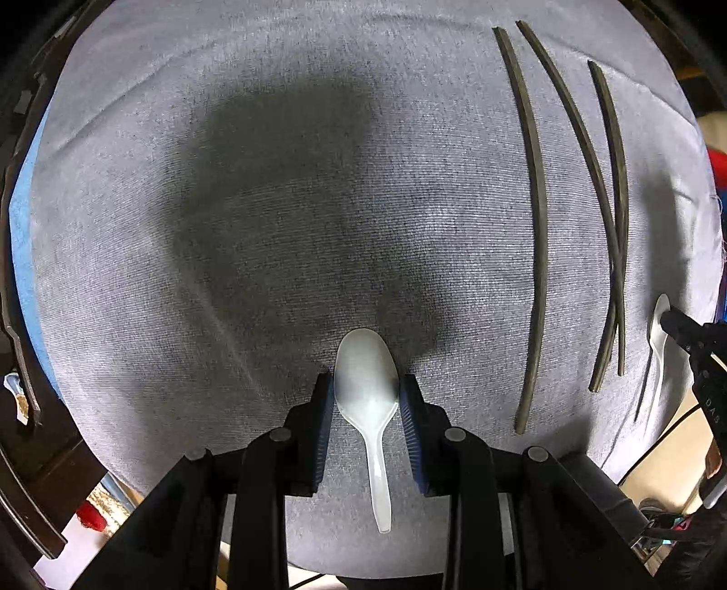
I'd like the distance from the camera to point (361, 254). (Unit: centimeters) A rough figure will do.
It's 9cm away.
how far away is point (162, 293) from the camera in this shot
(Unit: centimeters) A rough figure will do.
Estimated at 9cm.
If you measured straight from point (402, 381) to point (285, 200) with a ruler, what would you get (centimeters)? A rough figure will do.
The distance is about 8cm.
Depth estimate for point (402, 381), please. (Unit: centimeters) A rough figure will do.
Somewhere near 10cm.
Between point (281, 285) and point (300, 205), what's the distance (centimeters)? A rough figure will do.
They're about 3cm apart.
